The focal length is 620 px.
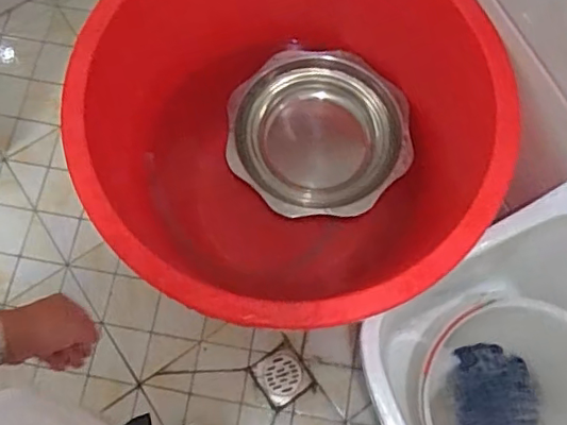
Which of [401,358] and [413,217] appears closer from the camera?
[401,358]

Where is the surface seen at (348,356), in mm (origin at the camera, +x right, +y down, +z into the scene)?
(131, 293, 1291)

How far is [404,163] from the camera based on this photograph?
3.753 feet

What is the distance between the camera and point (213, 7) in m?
1.159

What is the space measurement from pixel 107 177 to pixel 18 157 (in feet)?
1.363

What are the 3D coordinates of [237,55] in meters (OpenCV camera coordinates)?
(-0.092, -0.314, 1.221)

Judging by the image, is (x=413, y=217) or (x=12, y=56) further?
(x=12, y=56)

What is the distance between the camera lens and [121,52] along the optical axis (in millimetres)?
1131

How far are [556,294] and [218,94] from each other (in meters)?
0.708

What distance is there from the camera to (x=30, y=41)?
152.9 centimetres

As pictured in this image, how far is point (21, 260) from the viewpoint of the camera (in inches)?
53.40

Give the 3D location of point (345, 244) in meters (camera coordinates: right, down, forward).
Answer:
(0.128, 0.067, 1.310)

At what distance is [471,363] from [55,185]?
0.943 metres

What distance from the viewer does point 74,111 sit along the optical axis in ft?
2.968

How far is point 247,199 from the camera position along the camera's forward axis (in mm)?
1275

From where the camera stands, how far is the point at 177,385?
127.0 centimetres

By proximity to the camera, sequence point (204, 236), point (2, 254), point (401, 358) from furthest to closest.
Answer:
point (2, 254) > point (204, 236) > point (401, 358)

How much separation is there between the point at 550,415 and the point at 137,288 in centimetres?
81.3

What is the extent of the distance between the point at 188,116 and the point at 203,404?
57.8cm

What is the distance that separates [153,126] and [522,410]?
31.77 inches

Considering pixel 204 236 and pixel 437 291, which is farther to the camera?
pixel 204 236

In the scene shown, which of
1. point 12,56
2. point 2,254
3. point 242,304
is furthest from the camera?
point 12,56

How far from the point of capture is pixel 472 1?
3.450ft
